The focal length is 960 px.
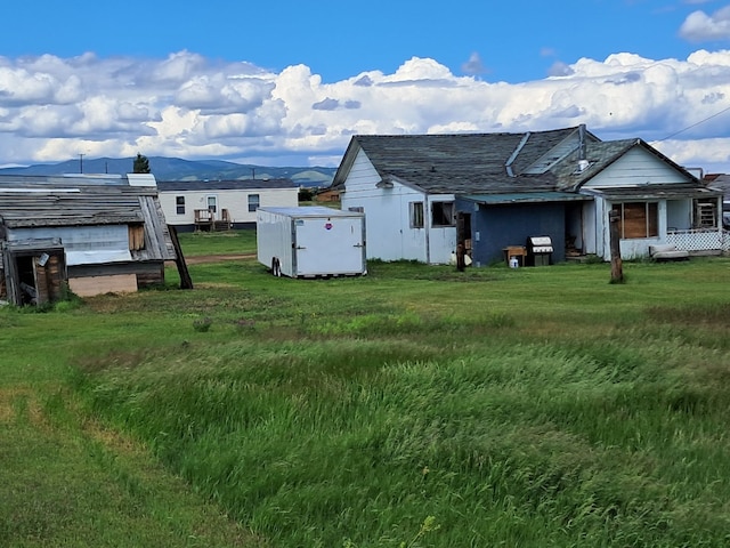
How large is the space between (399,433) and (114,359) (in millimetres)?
4526

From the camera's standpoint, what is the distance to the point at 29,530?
565cm

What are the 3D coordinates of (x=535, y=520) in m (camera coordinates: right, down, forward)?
(1.10, 1.59, 6.20)

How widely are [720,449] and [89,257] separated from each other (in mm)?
18473

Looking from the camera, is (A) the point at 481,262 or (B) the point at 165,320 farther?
(A) the point at 481,262

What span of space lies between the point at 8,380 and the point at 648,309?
424 inches

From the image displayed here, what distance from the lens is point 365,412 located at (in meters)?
8.41

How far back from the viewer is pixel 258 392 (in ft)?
29.2

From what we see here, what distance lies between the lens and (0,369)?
10.9 m

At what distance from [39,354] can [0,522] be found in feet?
22.5

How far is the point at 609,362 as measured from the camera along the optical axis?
36.0 feet

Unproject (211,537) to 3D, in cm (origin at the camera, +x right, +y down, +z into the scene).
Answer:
(-91, 155, 567)

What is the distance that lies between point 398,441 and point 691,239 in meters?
27.7

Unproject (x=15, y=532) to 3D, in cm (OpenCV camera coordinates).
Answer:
(-204, 151, 561)

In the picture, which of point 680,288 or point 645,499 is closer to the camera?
point 645,499

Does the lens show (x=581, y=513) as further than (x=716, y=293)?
No

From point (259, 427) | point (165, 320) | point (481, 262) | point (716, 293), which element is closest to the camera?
point (259, 427)

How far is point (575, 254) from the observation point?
32094 millimetres

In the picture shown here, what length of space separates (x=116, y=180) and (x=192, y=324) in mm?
14073

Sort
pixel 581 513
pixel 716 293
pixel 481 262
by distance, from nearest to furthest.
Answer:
pixel 581 513 < pixel 716 293 < pixel 481 262

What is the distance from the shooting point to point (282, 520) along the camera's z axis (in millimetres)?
6020

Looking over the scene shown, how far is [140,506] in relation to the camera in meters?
6.17

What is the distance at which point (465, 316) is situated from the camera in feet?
51.8
